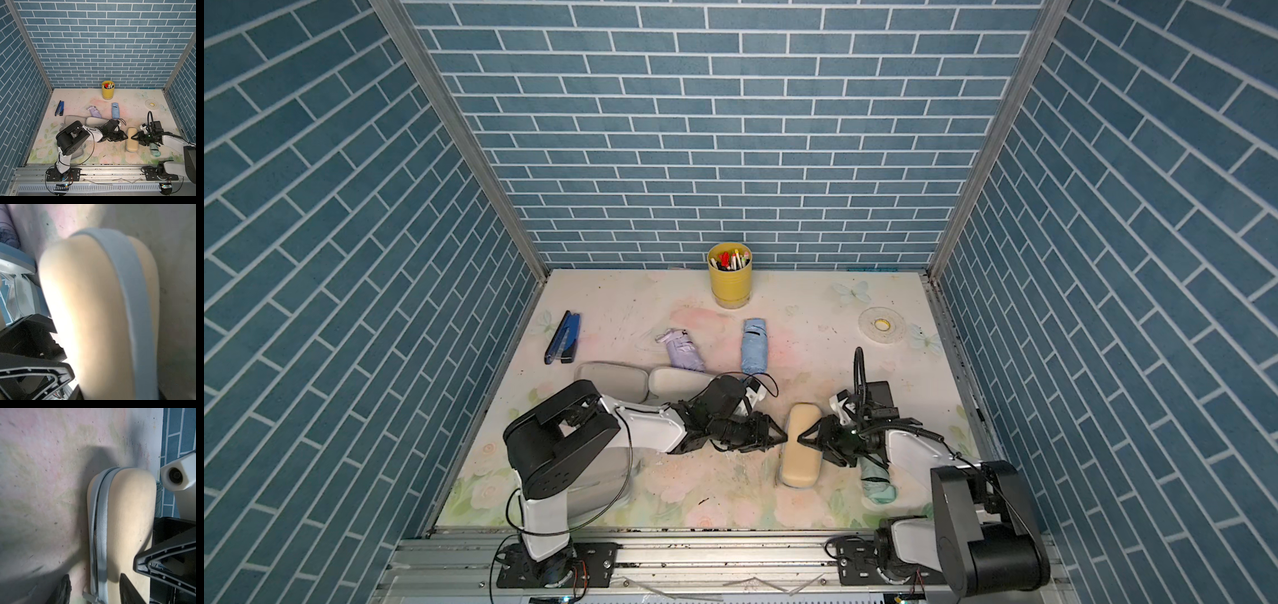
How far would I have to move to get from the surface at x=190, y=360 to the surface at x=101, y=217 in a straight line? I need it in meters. Around 0.092 metres
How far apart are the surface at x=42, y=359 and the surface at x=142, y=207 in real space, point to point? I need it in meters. Around 0.121 metres
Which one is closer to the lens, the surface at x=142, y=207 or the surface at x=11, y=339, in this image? The surface at x=142, y=207
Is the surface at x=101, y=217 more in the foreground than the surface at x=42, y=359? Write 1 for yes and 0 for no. 1
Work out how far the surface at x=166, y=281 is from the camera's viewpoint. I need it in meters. Around 0.066 metres
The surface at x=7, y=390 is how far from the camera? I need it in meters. Around 0.122 metres
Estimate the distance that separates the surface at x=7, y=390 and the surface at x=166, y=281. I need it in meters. Around 0.143 metres
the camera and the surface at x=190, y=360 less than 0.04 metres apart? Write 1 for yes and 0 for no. 0
